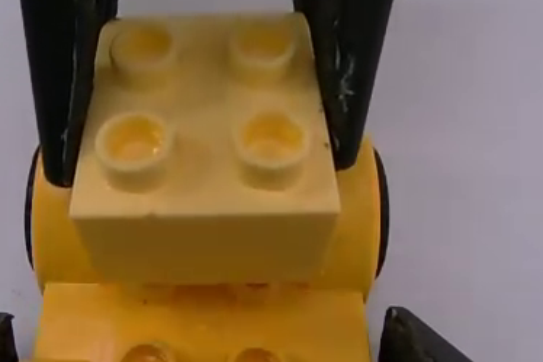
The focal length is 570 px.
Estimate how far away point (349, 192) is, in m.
0.090
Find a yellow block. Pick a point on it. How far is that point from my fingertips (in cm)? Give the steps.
Where the fingertips would meet: at (200, 345), depth ≈ 9.5 cm
Yellow block: at (205, 186), depth ≈ 7.1 cm
Forward = object depth − fingertip depth = 7.1 − 9.5 = -2.4 cm
Right of the fingertips ≈ 0.0 cm
Down from the fingertips ≈ -2.9 cm
Straight-line distance = √(forward² + right² + down²) = √((-2.4)² + 0.0² + (-2.9)²) = 3.8 cm
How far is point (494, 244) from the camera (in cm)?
11.3
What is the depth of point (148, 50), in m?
0.084
